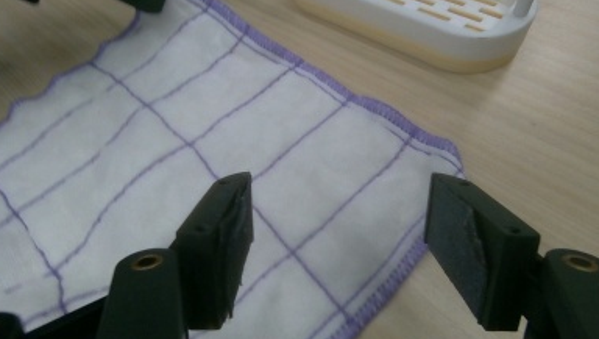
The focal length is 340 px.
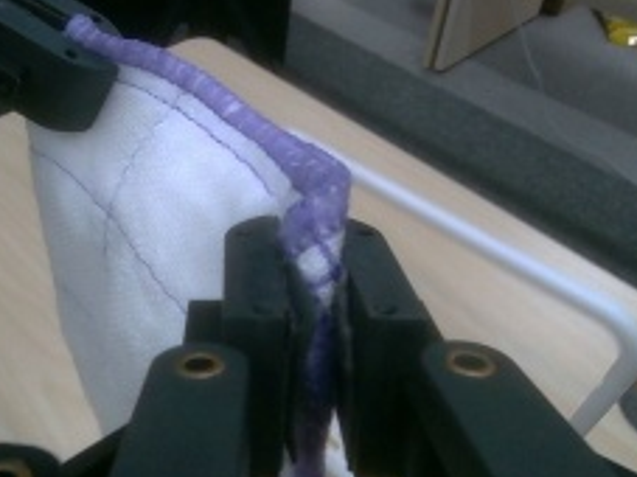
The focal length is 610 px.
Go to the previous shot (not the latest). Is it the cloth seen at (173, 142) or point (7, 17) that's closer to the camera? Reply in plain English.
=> The cloth seen at (173, 142) is closest.
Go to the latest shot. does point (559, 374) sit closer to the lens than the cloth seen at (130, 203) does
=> no
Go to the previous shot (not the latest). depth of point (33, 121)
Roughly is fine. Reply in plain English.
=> Roughly 22 centimetres from the viewpoint.
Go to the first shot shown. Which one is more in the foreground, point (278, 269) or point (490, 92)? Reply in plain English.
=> Point (278, 269) is closest.
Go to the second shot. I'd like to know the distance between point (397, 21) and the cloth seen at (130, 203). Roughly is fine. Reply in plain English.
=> The distance is about 205 centimetres.
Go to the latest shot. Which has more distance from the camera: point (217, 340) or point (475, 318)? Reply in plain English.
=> It would be point (475, 318).
